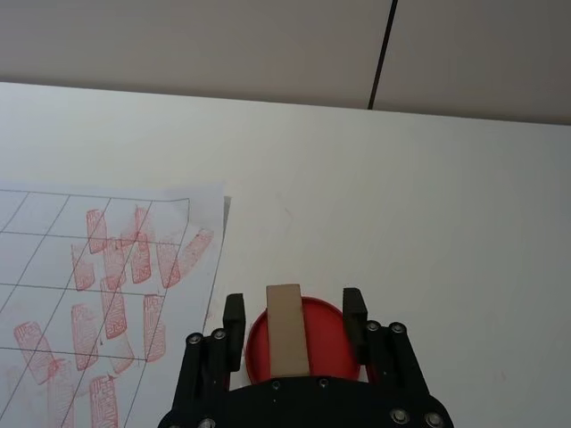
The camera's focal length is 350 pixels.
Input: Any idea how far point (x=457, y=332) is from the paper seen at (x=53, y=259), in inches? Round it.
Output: 11 in
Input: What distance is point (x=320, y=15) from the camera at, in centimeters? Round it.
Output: 28 cm
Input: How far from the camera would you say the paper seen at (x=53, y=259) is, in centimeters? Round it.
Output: 24 cm
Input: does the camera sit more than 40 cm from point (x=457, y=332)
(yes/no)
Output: No
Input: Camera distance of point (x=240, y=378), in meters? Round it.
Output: 0.20 m
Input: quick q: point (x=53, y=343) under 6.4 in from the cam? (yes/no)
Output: No
